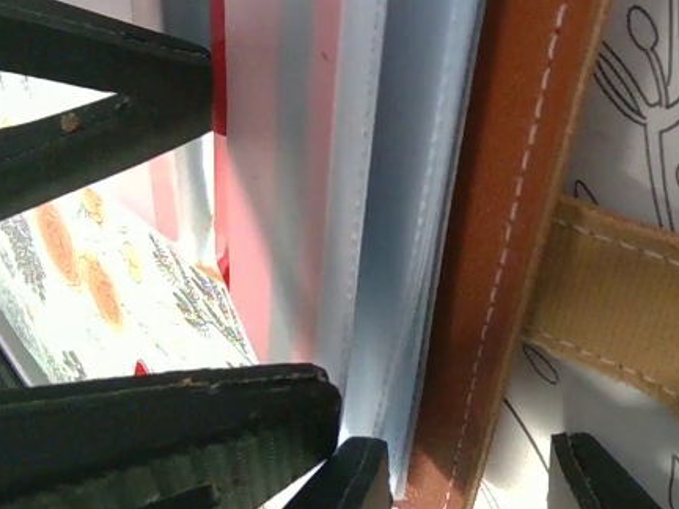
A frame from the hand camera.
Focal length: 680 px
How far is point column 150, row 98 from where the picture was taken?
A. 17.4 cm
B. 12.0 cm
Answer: B
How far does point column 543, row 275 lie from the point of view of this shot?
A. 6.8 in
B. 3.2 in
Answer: B
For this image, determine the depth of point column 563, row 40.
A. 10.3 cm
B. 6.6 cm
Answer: B
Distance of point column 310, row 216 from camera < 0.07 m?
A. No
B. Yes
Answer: A
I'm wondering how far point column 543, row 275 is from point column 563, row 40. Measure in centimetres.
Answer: 3.0 cm
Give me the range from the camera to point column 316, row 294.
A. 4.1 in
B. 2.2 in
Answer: A
